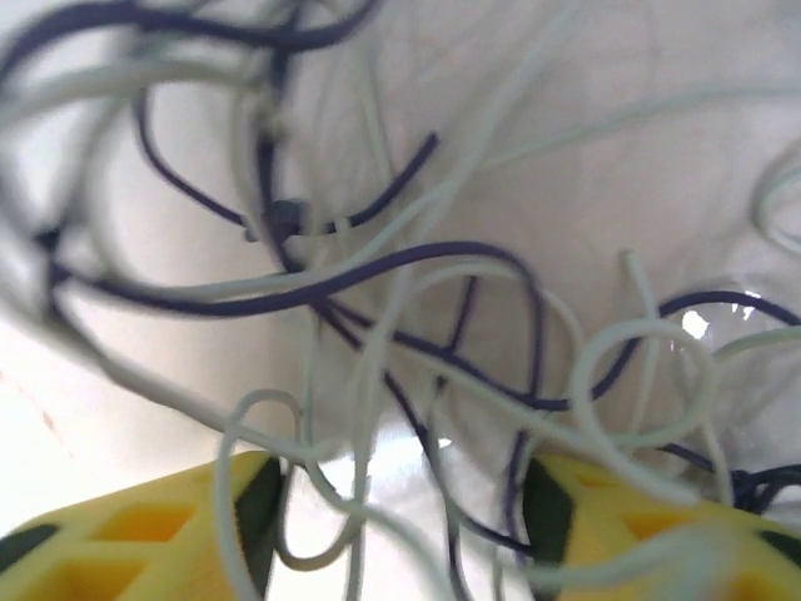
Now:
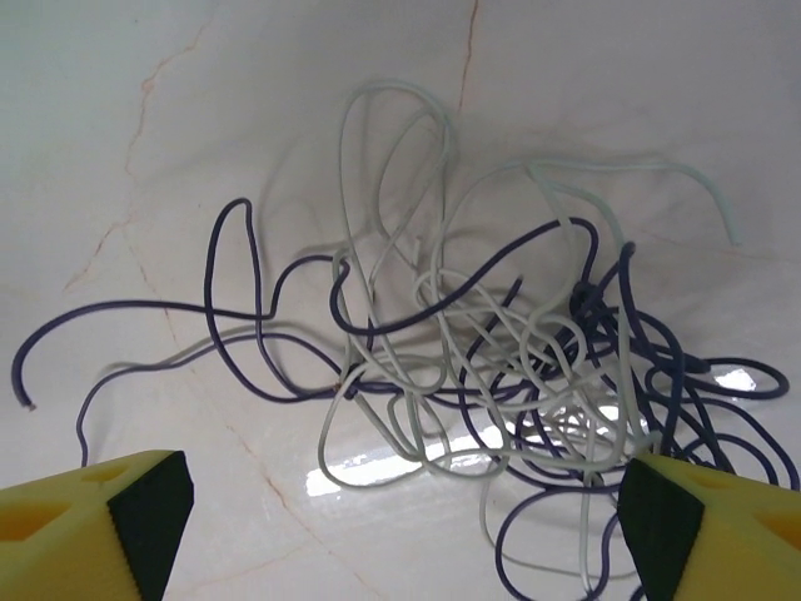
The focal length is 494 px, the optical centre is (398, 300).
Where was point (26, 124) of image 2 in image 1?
out of view
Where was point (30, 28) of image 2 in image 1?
out of view
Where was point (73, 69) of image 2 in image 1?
out of view
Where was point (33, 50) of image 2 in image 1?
out of view
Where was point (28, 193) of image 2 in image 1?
out of view
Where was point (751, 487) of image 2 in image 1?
on the gripper
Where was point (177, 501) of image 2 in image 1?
on the gripper
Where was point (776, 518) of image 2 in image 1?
on the gripper
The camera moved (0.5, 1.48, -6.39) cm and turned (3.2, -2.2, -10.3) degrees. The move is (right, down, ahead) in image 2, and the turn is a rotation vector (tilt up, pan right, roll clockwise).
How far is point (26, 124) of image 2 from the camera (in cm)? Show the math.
Same point in image 1: out of view, so can't triangulate
Depth ≈ 17.2 cm
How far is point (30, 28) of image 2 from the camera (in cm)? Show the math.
Same point in image 1: out of view, so can't triangulate
Depth ≈ 16.3 cm
